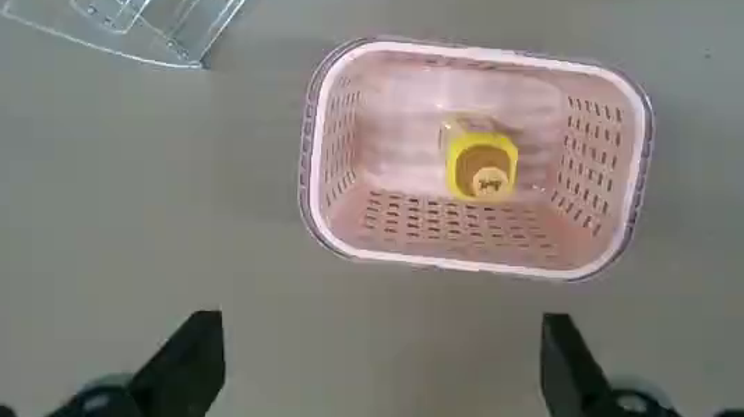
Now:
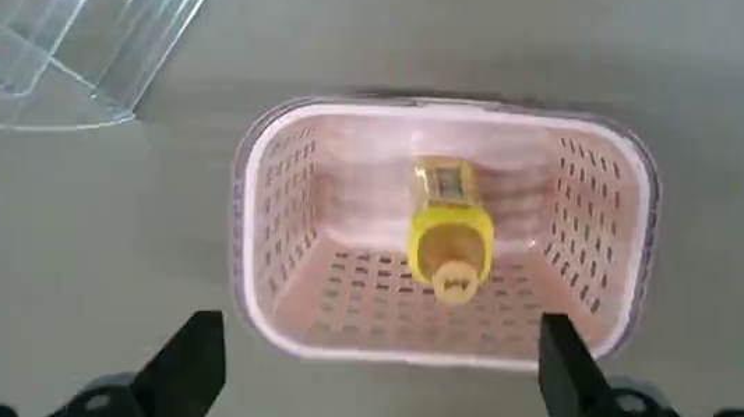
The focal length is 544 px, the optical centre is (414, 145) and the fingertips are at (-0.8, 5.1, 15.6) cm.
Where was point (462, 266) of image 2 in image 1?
[494, 171]
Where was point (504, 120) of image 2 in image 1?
[531, 64]
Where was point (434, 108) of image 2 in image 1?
[473, 50]
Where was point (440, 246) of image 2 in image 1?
[475, 160]
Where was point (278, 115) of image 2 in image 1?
[348, 49]
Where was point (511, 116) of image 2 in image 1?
[537, 60]
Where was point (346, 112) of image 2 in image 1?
[404, 49]
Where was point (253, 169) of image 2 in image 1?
[325, 93]
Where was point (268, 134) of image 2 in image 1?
[340, 64]
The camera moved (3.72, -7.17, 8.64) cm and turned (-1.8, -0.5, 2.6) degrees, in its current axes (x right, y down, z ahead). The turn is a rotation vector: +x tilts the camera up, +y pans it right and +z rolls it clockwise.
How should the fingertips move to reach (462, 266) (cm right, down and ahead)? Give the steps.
Same point in image 1: (494, 171)
Lens distortion: small
With the camera's turn undone = (494, 171) rotated by (1.8, 0.5, -2.6) degrees = (499, 150)
Parallax in y = 150 − 266 = -116 px
Pixels from centre = 150 − 145 = 5 px
Depth = (focal length × move down − pixels from centre × move ahead) / parallax = (544 × (-7.17) − 5 × 8.64) / (-116) = (-3900.48 − 43.2) / (-116) = -3943.68 / (-116) = 34.0 cm
Right of the camera = (x − centre x) × depth / focal length = (462 − 414) × 34.0 / 544 = 3.0 cm
Down from the camera = (y − centre y) × depth / focal length = (266 − 145) × 34.0 / 544 = 7.6 cm
Offset = (right, down, depth) − fingertips = (3.0, 7.6, 34.0) − (-0.8, 5.1, 15.6) = (3.8, 2.5, 18.4) cm
Would the fingertips close on that exact spot? no
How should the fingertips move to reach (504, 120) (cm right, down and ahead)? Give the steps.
Same point in image 1: (531, 64)
Lens distortion: small
With the camera's turn undone = (531, 64) rotated by (1.8, 0.5, -2.6) degrees = (532, 41)
Parallax in y = 41 − 120 = -79 px
Pixels from centre = 41 − 145 = -104 px
Depth = (focal length × move down − pixels from centre × move ahead) / parallax = (544 × (-7.17) − (-104) × 8.64) / (-79) = (-3900.48 − (-898.56)) / (-79) = -3001.92 / (-79) = 38.0 cm
Right of the camera = (x − centre x) × depth / focal length = (504 − 414) × 38.0 / 544 = 6.3 cm
Down from the camera = (y − centre y) × depth / focal length = (120 − 145) × 38.0 / 544 = -1.7 cm
Offset = (right, down, depth) − fingertips = (6.3, -1.7, 38.0) − (-0.8, 5.1, 15.6) = (7.1, -6.8, 22.4) cm
Would the fingertips close on that exact spot? no
